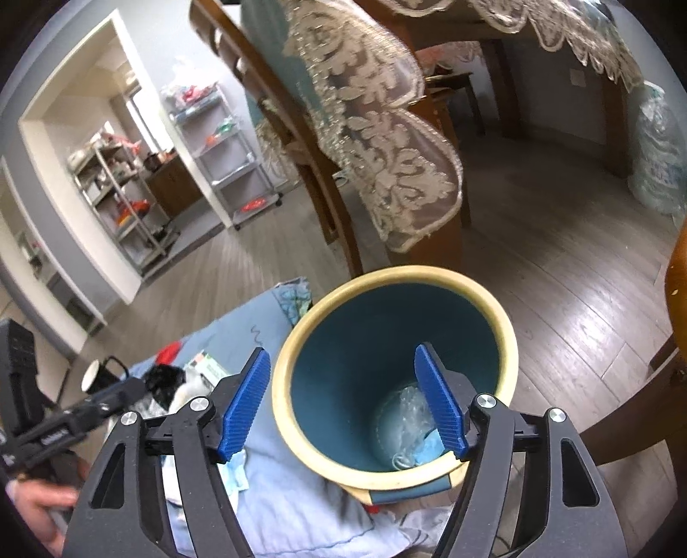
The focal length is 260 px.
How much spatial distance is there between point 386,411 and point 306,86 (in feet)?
1.731

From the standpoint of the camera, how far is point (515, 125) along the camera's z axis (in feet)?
3.416

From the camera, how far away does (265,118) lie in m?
0.723

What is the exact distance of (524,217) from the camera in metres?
0.678

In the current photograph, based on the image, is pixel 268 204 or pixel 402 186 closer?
pixel 402 186

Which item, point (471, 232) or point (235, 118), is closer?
point (471, 232)

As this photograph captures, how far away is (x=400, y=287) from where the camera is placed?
334 mm

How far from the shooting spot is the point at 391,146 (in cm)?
22.8

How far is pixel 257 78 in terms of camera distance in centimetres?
37.6

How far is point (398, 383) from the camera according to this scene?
445mm

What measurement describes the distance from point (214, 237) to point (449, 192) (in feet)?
5.817

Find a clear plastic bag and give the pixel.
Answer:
[408,412]

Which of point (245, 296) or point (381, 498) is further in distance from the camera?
point (245, 296)

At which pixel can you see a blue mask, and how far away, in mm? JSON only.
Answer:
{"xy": [429, 449], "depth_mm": 343}

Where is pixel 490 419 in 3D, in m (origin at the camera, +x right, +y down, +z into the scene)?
(0.042, 0.039, 0.060)

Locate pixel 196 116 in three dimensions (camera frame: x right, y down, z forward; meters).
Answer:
(-0.881, -0.992, 1.159)

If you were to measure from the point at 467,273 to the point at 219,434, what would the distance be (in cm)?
67.1

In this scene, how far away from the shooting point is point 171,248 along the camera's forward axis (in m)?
2.107

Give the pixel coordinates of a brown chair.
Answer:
[676,300]

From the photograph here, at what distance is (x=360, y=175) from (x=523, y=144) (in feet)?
4.381
